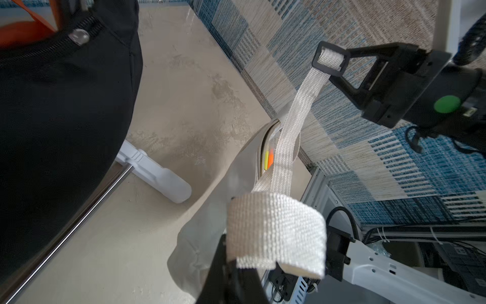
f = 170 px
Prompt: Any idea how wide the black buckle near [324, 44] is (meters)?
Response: 0.041 m wide.

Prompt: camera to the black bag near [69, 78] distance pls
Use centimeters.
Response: Around 14.7 cm.

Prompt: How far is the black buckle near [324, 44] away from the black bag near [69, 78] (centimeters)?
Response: About 26.7 cm, straight-line.

